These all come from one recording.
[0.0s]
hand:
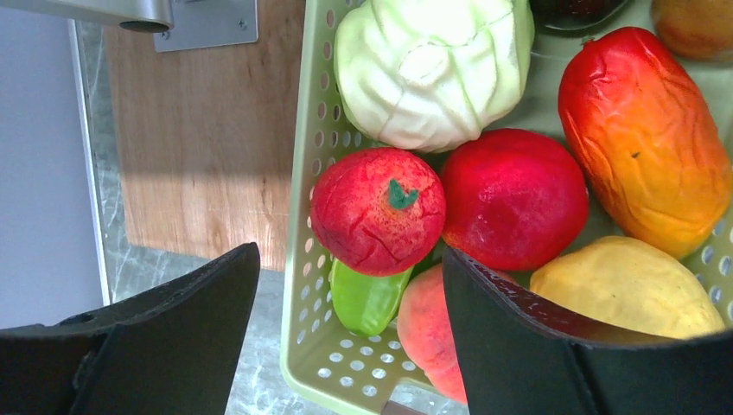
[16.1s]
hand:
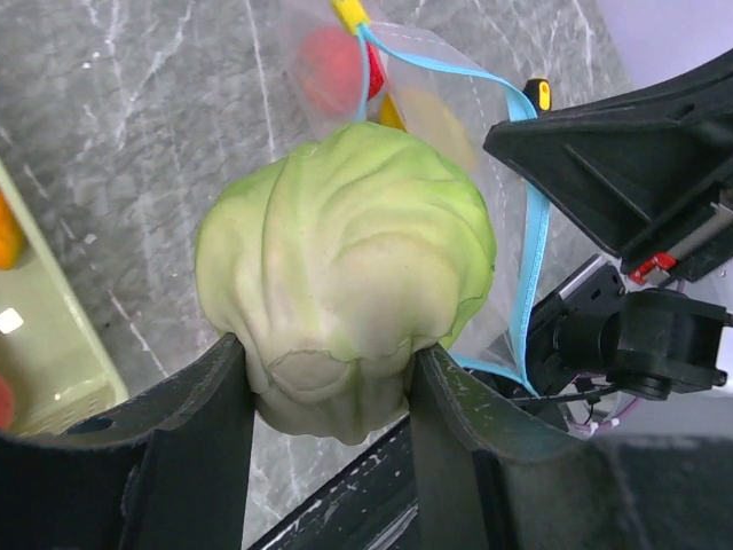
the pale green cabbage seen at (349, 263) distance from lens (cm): 11.1
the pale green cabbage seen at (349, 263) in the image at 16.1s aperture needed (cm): 7.2
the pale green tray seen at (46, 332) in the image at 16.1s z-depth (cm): 32.4
